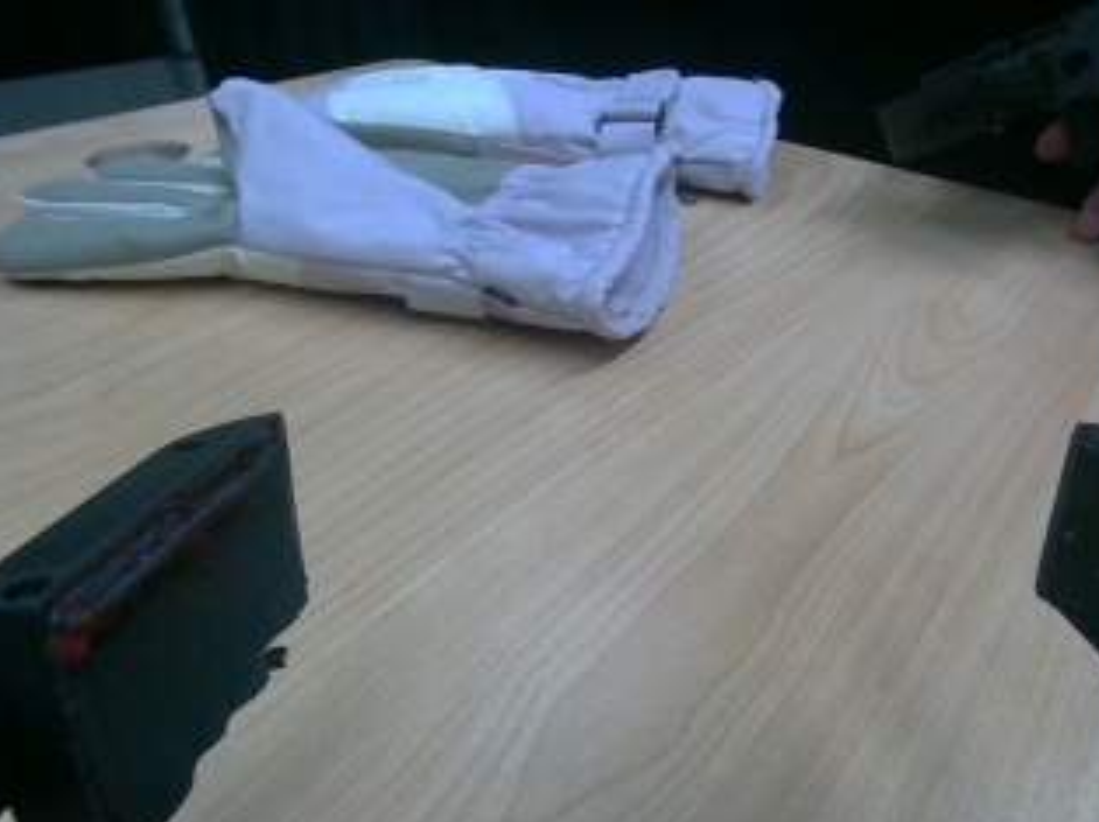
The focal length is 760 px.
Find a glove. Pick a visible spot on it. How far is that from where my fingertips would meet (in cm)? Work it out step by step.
Where the fingertips would meet: at (663, 470), depth: about 11.4 cm
Glove: at (456, 110), depth: about 35.8 cm
Ahead = object depth - fingertip depth = 35.8 - 11.4 = 24.4 cm
Right of the fingertips: about -7.7 cm
Down from the fingertips: about -15.4 cm
Straight-line distance = sqrt(ahead^2 + right^2 + down^2) = sqrt(24.4^2 + (-7.7)^2 + (-15.4)^2) = 29.9 cm
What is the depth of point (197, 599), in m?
0.070
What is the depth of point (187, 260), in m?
0.267
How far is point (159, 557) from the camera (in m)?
0.065
